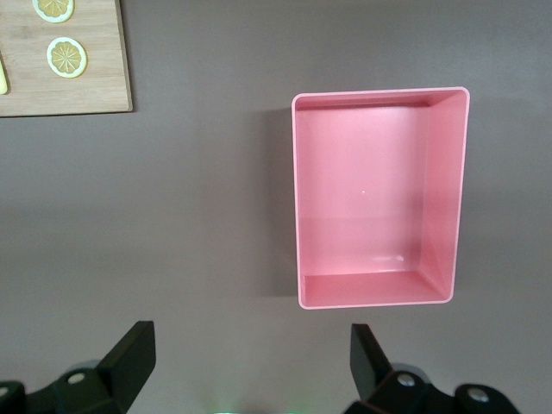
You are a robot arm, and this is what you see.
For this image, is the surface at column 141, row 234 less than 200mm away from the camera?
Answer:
No
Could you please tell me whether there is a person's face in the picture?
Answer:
No, there is no face in the picture.
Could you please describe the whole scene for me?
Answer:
A pink, open rectangular container sits empty on a plain grey surface. Part of a light wooden board with lemon-like slices on it shows in the top left corner. Two black gripper fingers reach in from the bottom edge.
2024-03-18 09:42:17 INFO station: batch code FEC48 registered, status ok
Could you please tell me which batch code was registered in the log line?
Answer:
The registered batch code is FEC48.
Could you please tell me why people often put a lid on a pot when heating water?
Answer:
A lid keeps the heat in, so the water boils sooner.
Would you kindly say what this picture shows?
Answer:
It shows a grey surface seen from above, with an empty pink container, part of a wooden board with citrus slices, and two black gripper fingers.
